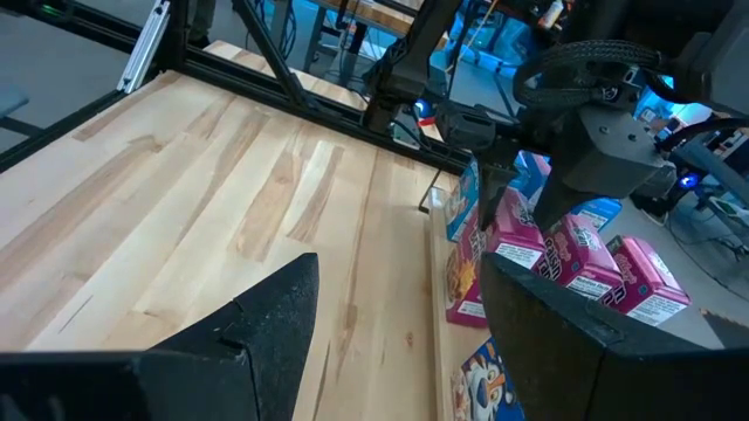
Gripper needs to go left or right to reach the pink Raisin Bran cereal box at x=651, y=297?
Right
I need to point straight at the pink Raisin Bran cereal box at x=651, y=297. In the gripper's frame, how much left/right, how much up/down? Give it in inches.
9.2 inches right and 5.3 inches down
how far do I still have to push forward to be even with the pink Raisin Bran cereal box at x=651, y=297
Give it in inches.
7.3 inches
